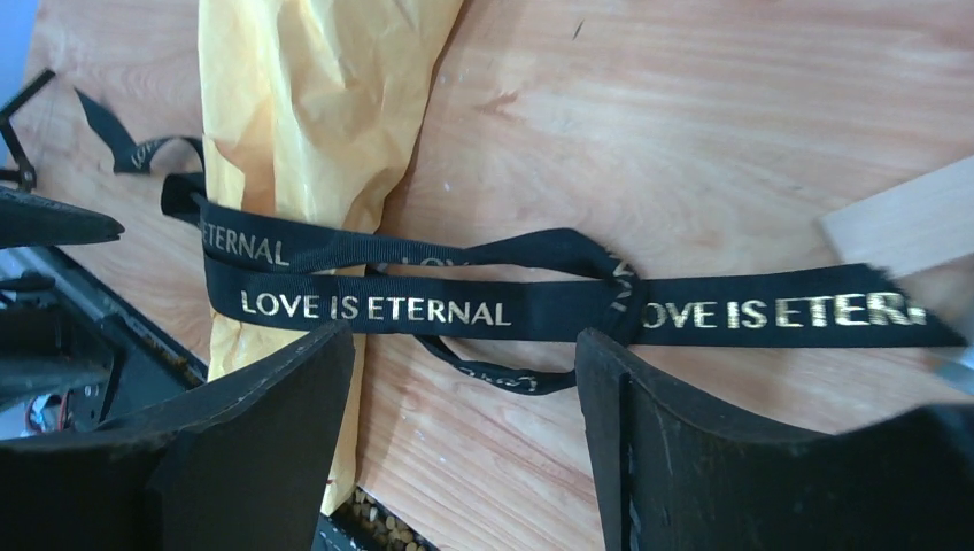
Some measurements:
Could you work out how far sideways the hand needs to shift to line up with the paper @ (316, 66) in cm? -> It's 6.2 cm left.
sideways offset the black strap @ (836, 307) vs gripper
In cm, please. -> Best guess: 11.9 cm right.
